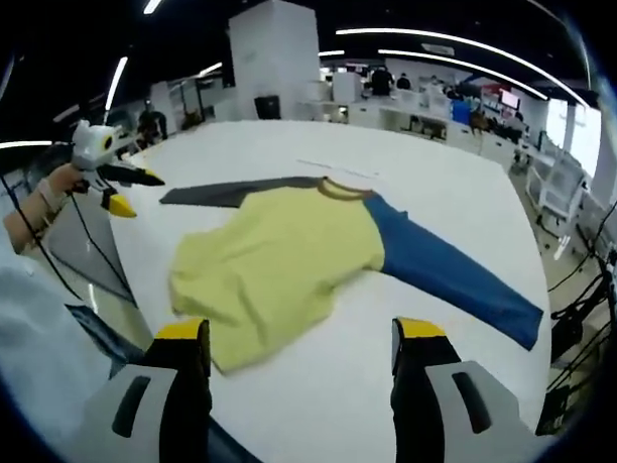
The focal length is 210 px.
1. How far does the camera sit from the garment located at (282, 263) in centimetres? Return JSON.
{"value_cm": 31.6}
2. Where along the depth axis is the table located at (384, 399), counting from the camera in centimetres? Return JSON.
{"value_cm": 15.7}
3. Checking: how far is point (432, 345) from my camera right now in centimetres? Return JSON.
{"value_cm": 7.1}
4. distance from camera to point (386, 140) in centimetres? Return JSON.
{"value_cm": 81.9}
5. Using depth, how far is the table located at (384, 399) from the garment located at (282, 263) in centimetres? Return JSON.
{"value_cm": 23.2}
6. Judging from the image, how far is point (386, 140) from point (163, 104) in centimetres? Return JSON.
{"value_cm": 630.5}
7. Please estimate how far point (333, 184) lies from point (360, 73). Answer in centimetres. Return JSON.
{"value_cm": 509.6}
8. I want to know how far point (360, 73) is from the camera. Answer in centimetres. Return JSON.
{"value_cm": 391.2}
